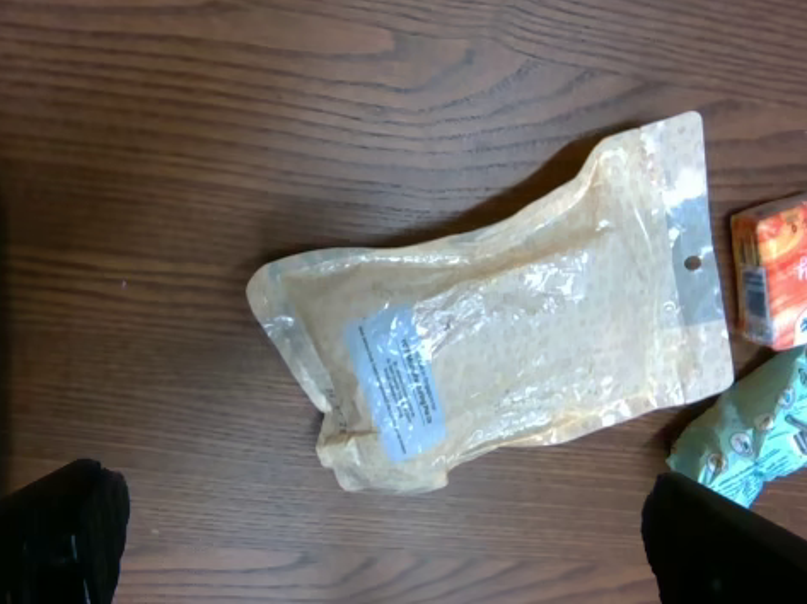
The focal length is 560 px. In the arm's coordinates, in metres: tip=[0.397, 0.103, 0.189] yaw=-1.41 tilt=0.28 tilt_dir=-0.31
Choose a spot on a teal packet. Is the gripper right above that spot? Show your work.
Teal packet: pixel (770, 432)
Going straight down, the gripper lands at: (331, 297)
Gap right in the picture ≈ 0.236 m
Gap up in the picture ≈ -0.079 m
Picture right, in the arm's axes = (cos(yaw), sin(yaw)) = (cos(-1.41), sin(-1.41)) = (0.160, -0.987)
Picture up, in the arm's axes = (-sin(yaw), cos(yaw)) = (0.987, 0.160)
Move = gap right · picture right + gap up · picture up = 0.236 · (0.160, -0.987) + (-0.079) · (0.987, 0.160) = (-0.040, -0.246) m
New position = tip + move = (0.397, 0.103) + (-0.040, -0.246) = (0.357, -0.143) m
Length of the move = √((-0.040)² + (-0.246)²) = 0.249 m
Lined up (within 0.02 m)? 0.249 ≥ 0.02, so no
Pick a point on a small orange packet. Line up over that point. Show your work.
Small orange packet: pixel (795, 243)
Going straight down, the gripper lands at: (331, 297)
Gap right in the picture ≈ 0.237 m
Gap up in the picture ≈ 0.023 m
Picture right, in the arm's axes = (cos(yaw), sin(yaw)) = (cos(-1.41), sin(-1.41)) = (0.160, -0.987)
Picture up, in the arm's axes = (-sin(yaw), cos(yaw)) = (0.987, 0.160)
Move = gap right · picture right + gap up · picture up = 0.237 · (0.160, -0.987) + 0.023 · (0.987, 0.160) = (0.061, -0.230) m
New position = tip + move = (0.397, 0.103) + (0.061, -0.230) = (0.458, -0.127) m
Length of the move = √(0.061² + (-0.230)²) = 0.238 m
Lined up already (within 0.02 m)? 0.238 ≥ 0.02, so no
